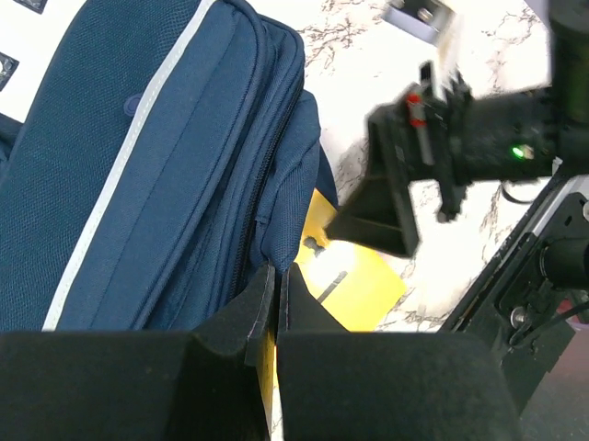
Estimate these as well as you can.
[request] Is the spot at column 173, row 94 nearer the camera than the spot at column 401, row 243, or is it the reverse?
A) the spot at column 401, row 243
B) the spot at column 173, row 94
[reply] B
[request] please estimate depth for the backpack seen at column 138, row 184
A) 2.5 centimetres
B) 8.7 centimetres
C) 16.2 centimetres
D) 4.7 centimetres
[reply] C
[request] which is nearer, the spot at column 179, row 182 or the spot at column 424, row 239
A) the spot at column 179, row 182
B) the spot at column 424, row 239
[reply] A
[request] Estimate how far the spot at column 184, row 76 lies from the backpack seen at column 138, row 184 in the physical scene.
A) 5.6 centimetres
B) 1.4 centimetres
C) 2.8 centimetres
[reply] A
